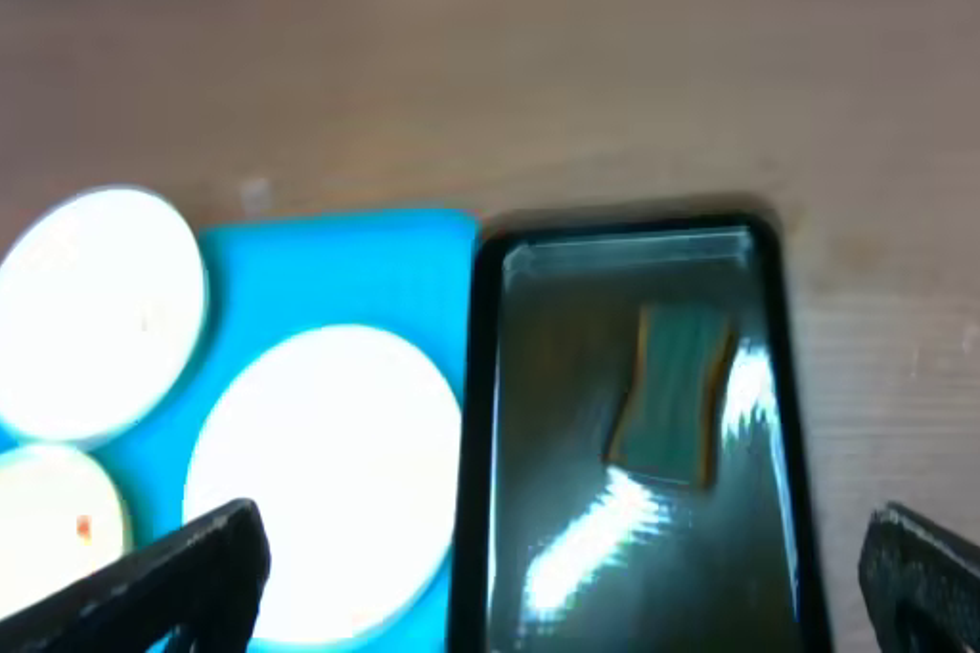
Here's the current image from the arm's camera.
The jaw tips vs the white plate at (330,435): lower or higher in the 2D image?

lower

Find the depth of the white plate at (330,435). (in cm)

39.8

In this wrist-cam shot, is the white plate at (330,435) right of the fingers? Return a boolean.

false

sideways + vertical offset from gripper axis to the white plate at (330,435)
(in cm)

15.0 left, then 17.0 down

